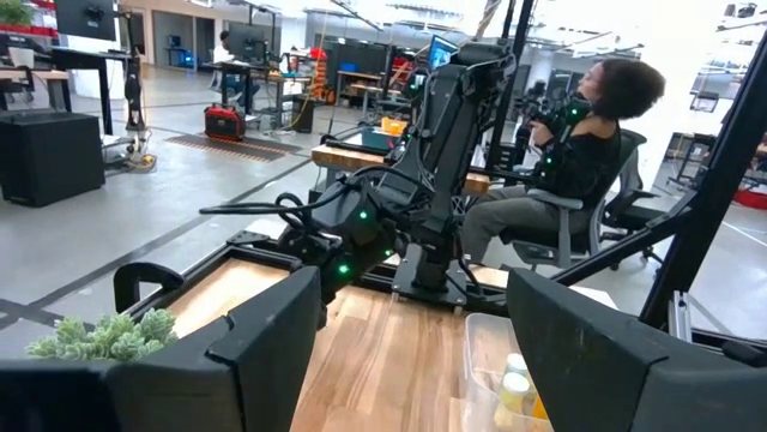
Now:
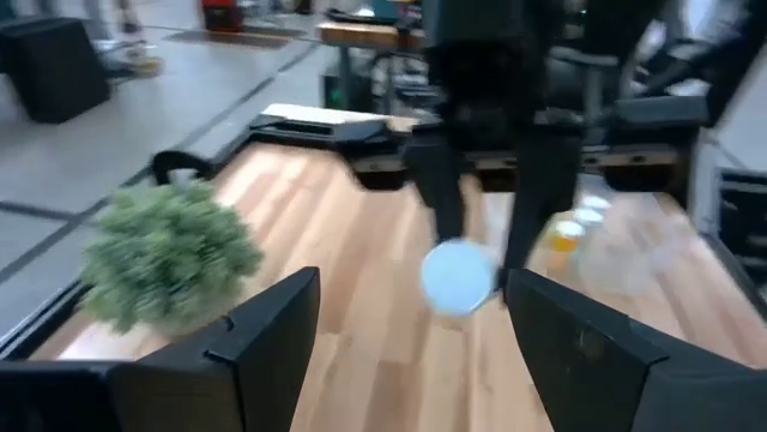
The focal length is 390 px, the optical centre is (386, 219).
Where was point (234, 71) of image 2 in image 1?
[227, 175]
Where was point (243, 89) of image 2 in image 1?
[233, 193]
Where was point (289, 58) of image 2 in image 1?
[281, 169]
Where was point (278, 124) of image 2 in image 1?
[258, 242]
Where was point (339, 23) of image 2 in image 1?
[332, 148]
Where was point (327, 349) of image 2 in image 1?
out of view
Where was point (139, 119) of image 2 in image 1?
[122, 211]
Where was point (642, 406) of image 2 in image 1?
on the gripper
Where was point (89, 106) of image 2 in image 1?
[75, 193]
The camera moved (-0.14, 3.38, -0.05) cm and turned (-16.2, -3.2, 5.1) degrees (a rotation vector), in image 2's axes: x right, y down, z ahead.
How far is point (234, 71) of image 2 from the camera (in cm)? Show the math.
Same point in image 1: (227, 175)
Lens distortion: small
Corrected for the turn = (227, 175) rotated by (16.2, 3.2, -5.1) degrees = (233, 74)
Parallax in y = 74 - 71 = 3 px, too small to triangulate
Depth by eye ~ 363.3 cm
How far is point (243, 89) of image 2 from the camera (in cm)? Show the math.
Same point in image 1: (233, 193)
Lens distortion: small
Corrected for the turn = (233, 193) rotated by (16.2, 3.2, -5.1) degrees = (243, 93)
Parallax in y = 93 - 89 = 4 px, too small to triangulate
Depth by eye ~ 327.6 cm
